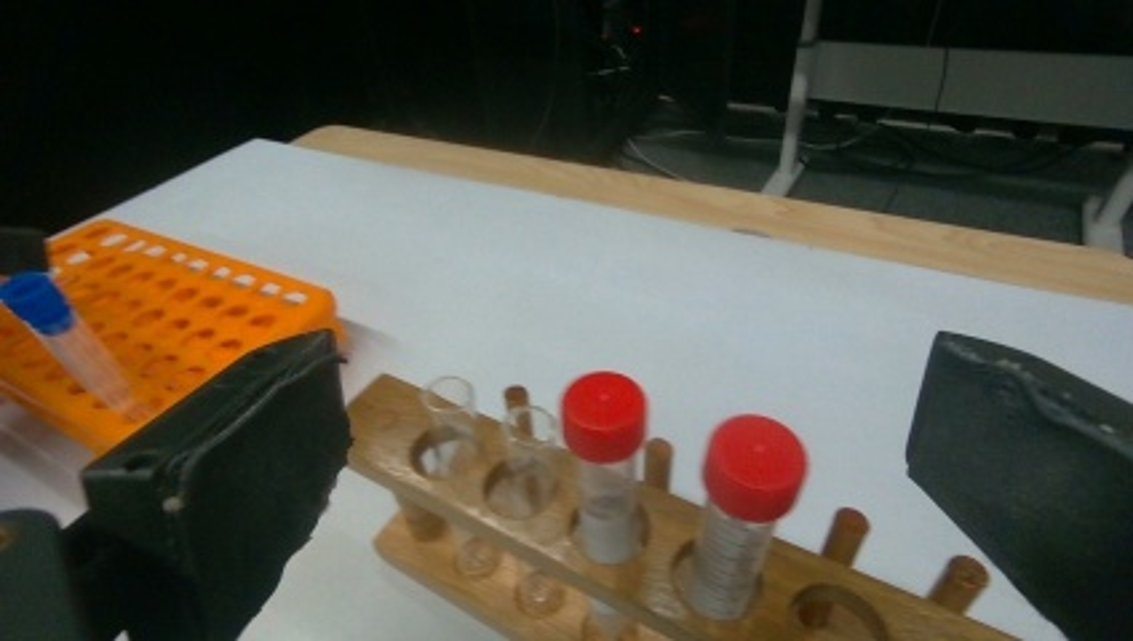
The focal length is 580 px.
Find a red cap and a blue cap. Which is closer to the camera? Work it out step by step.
Red cap: at (602, 399), depth ≈ 13.7 cm
Blue cap: at (33, 300), depth ≈ 21.5 cm
Depths: 13.7 < 21.5
Answer: red cap
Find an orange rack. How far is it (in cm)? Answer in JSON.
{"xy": [183, 308], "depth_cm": 32.7}
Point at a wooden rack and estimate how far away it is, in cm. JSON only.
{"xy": [819, 602], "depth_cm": 14.5}
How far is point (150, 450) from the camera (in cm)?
5.6
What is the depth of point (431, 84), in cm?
161.1
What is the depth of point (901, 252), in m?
0.420
